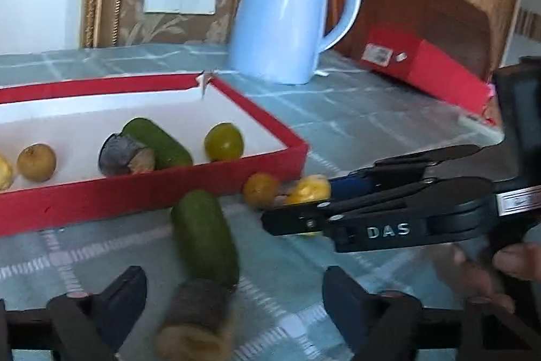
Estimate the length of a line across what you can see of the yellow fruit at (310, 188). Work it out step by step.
Actual span ≈ 2.8 cm
Edges: (289, 191), (330, 186)
Apparent span = √((330 - 289)² + (191 - 186)²) = 41 px
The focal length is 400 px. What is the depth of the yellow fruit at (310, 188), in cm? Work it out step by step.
Distance from the camera = focal length · actual span / apparent span = 400 · 2.8 / 41 = 27.3 cm
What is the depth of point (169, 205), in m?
0.282
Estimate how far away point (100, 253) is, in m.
0.232
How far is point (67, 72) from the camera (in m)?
0.516
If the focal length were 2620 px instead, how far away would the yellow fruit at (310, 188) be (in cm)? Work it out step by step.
Distance from the camera = focal length · actual span / apparent span = 2620 · 2.8 / 41 = 178.9 cm
